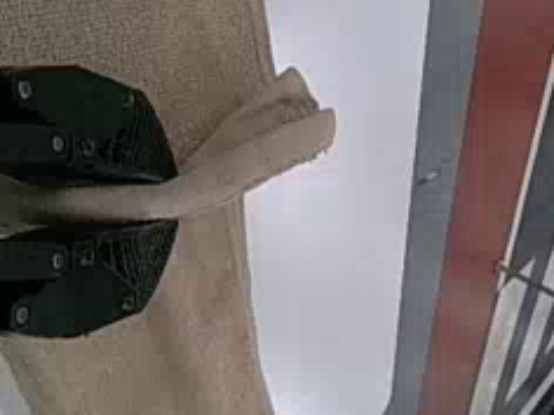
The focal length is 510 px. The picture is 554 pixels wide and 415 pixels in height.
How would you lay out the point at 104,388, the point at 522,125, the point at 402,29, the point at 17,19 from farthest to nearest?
the point at 522,125
the point at 402,29
the point at 104,388
the point at 17,19

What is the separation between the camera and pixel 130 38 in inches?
10.69

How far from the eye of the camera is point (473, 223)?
2.849m

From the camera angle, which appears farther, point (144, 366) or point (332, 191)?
point (332, 191)

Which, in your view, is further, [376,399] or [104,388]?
[376,399]

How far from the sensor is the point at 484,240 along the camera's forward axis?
3049 mm

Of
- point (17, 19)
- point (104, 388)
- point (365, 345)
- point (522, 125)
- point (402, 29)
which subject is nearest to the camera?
point (17, 19)

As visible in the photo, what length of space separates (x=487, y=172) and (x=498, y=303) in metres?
1.380

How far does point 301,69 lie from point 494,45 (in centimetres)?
218.2

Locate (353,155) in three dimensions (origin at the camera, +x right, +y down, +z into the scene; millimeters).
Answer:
(66, -45, 433)

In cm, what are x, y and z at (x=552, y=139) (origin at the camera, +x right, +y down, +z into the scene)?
(178.6, -44.3, 307.8)

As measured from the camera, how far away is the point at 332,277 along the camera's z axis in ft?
1.601

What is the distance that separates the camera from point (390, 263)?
0.550 m

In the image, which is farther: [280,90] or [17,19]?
[280,90]

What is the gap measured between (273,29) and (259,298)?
0.217 metres

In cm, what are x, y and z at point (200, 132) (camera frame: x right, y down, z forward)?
(-4.5, -4.5, 31.4)

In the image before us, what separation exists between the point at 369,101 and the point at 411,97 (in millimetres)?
56

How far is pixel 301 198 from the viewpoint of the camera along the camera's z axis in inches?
16.26

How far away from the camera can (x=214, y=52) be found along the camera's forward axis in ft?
0.993

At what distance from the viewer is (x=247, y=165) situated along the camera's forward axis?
0.962 feet

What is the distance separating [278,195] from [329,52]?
0.114 metres

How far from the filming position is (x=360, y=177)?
45.2cm

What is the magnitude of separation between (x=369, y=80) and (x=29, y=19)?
0.248 m
